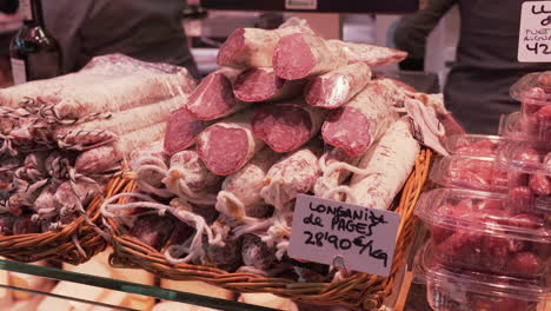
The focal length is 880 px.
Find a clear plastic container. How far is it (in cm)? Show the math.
Location: (470, 173)
Endpoints: (432, 167), (508, 179)
Span in pixels = √((508 - 432)² + (179 - 167)²) = 77 px
Real span ≈ 7.6 cm
Depth = focal length × real span / span in pixels = 880 × 7.6 / 77 = 86.9 cm
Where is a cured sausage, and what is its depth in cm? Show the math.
Location: (325, 55)
Endpoints: (273, 57), (406, 53)
Span in pixels = √((406 - 273)² + (57 - 53)²) = 133 px
Real span ≈ 12.4 cm
Depth = focal length × real span / span in pixels = 880 × 12.4 / 133 = 82.0 cm
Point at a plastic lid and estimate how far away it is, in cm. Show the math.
Location: (476, 279)
Endpoints: (413, 265), (549, 296)
Span in pixels = √((549 - 413)² + (296 - 265)²) = 139 px
Real span ≈ 12.1 cm
Depth = focal length × real span / span in pixels = 880 × 12.1 / 139 = 76.6 cm
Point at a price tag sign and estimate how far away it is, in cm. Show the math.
Location: (344, 235)
Endpoints: (293, 224), (395, 245)
Span in pixels = √((395 - 293)² + (245 - 224)²) = 104 px
Real span ≈ 8.9 cm
Depth = focal length × real span / span in pixels = 880 × 8.9 / 104 = 75.3 cm
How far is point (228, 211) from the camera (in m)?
0.803
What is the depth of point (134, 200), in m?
0.868
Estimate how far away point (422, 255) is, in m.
0.809
